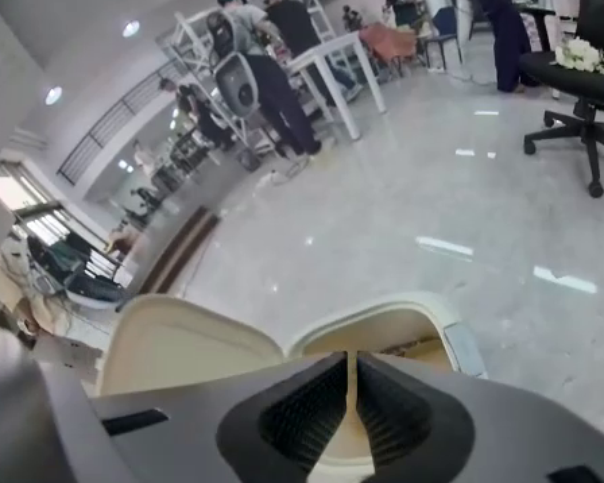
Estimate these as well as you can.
1. Point to the raised lid.
(184,343)
2. Depth reading at pixel (386,104)? Round it.
The z-distance from the camera to pixel (386,104) is 174 cm.
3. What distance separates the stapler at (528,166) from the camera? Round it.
I don't see a stapler.
